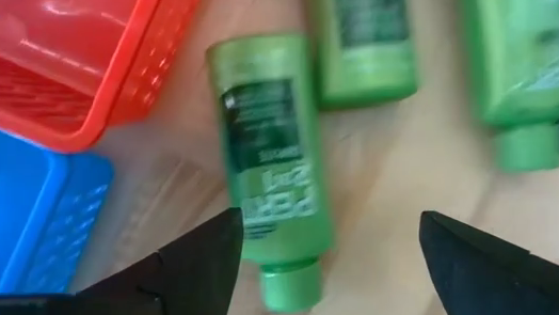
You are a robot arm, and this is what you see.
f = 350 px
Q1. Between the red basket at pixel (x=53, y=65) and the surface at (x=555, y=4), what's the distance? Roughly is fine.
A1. Around 0.23 meters.

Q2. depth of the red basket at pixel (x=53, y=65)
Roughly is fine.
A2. Around 0.17 meters.

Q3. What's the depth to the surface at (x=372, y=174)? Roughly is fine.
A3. Around 0.17 meters.

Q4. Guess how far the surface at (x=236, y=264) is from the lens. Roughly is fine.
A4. Around 0.10 meters.

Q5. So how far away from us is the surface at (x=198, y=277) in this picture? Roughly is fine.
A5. Around 0.07 meters.

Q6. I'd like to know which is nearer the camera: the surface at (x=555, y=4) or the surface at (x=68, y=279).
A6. The surface at (x=555, y=4).

